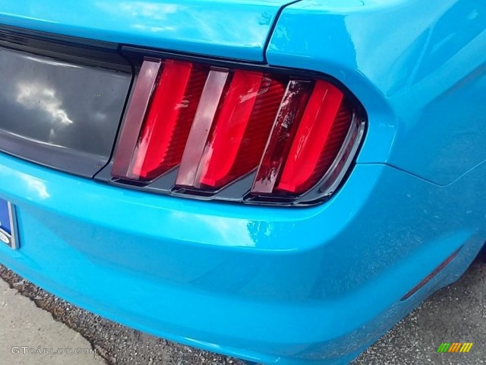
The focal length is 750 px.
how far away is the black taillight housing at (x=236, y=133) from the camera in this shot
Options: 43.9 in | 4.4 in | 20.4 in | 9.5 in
43.9 in
